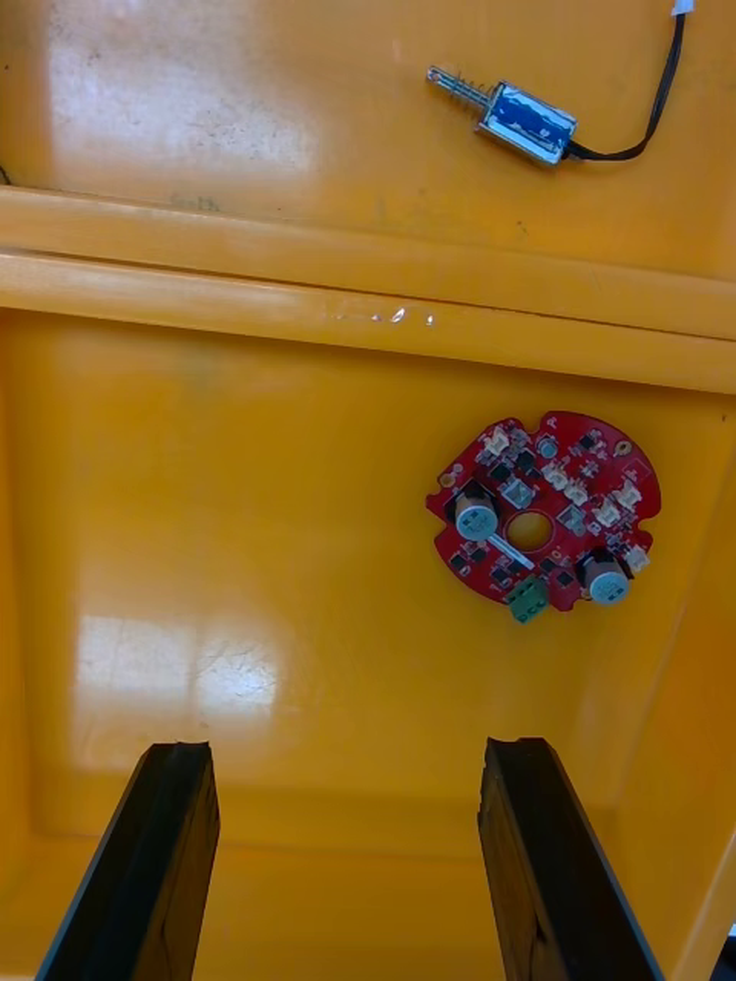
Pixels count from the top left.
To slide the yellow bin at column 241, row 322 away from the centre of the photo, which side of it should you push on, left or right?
right
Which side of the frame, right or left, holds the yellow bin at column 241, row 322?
left
